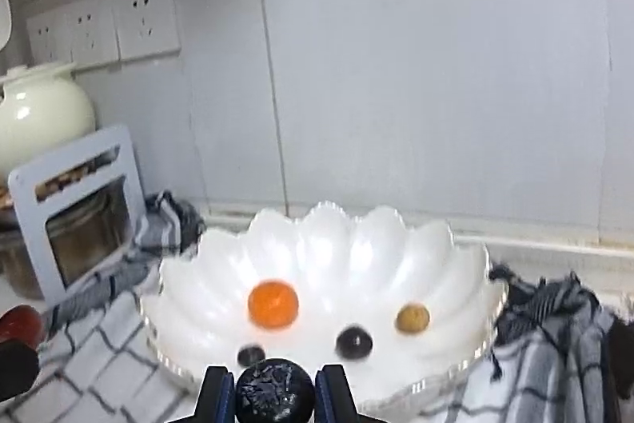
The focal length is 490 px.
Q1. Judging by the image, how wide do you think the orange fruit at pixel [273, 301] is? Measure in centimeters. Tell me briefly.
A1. Edge to edge, the orange fruit at pixel [273, 301] spans 4.3cm.

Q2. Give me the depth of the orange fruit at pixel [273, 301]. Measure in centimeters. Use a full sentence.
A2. The camera sees the orange fruit at pixel [273, 301] at a depth of 41.5cm.

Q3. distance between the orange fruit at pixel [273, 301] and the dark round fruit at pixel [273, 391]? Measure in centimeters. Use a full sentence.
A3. Measured in 3D, the distance from the orange fruit at pixel [273, 301] to the dark round fruit at pixel [273, 391] is 29.8cm.

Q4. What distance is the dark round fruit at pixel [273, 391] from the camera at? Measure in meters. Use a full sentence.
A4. Looking through the camera, the dark round fruit at pixel [273, 391] is about 0.118m away.

